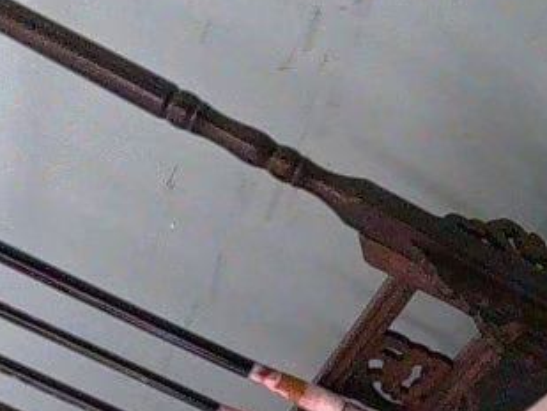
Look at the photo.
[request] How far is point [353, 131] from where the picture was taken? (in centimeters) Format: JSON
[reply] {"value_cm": 37.1}
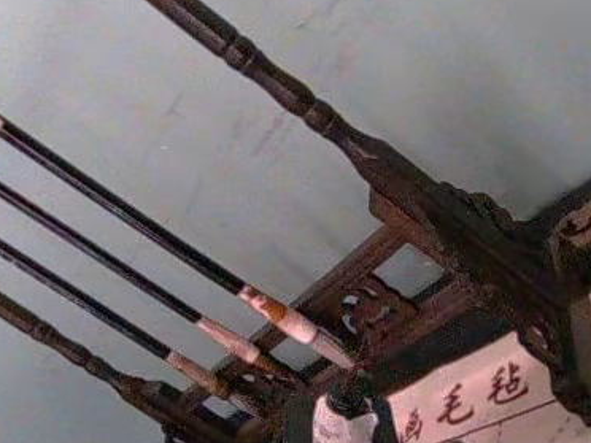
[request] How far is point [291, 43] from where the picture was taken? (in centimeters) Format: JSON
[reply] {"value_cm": 36.1}
